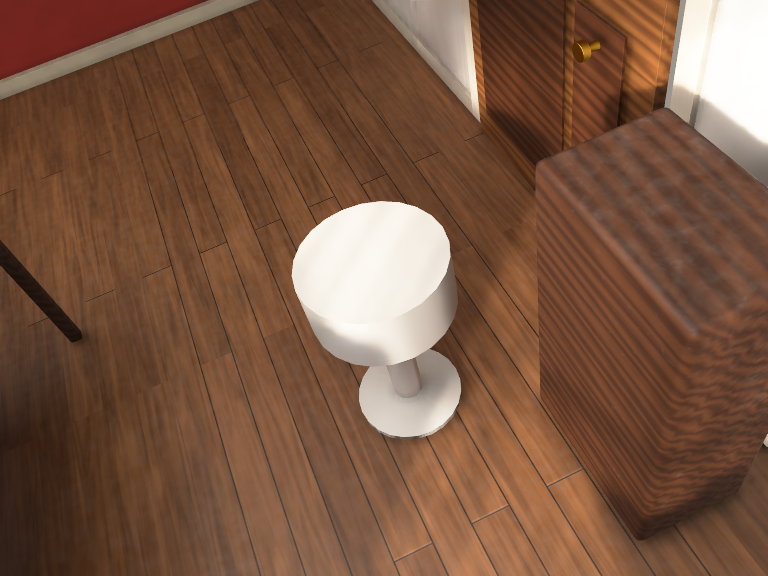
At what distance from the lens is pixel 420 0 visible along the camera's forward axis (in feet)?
11.318

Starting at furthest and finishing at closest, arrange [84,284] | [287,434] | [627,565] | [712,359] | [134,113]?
[134,113], [84,284], [287,434], [627,565], [712,359]

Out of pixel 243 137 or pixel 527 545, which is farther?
pixel 243 137

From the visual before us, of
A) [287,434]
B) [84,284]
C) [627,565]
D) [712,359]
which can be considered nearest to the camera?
[712,359]

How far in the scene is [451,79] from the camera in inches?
135.58

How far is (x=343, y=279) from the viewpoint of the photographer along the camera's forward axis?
1898mm

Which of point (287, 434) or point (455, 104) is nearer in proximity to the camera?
point (287, 434)

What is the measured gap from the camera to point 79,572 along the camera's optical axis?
2285 mm

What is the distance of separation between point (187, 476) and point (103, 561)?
0.361 m

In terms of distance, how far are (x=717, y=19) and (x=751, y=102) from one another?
20.3 centimetres

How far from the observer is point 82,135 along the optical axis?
386.2cm

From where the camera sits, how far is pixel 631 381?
1.566 metres

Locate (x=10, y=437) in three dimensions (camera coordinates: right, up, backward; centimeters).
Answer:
(-140.9, -56.4, -267.3)

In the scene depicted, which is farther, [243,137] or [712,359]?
[243,137]

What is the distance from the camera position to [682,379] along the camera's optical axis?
4.419 ft

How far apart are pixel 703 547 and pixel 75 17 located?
13.678ft

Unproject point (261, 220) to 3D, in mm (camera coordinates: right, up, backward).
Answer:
(-549, 302, -3173)

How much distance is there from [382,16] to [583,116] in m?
2.164

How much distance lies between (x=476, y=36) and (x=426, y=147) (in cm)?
57.8

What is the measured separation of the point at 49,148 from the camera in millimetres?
3841

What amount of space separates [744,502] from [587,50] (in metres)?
1.355

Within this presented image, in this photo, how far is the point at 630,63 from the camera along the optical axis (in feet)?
6.337

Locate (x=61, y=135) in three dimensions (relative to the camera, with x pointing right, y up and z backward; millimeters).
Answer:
(-1775, 839, -3899)
